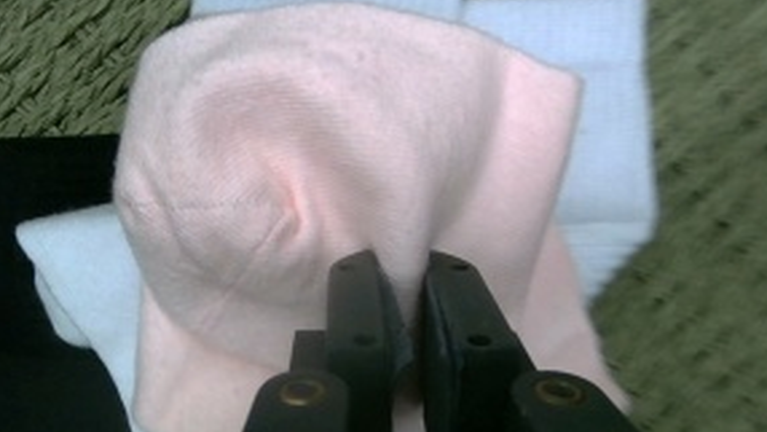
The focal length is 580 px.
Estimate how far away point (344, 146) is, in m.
0.094
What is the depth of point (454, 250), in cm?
11.2
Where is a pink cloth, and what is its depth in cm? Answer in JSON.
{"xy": [344, 130], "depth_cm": 9.3}
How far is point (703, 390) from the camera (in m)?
0.156
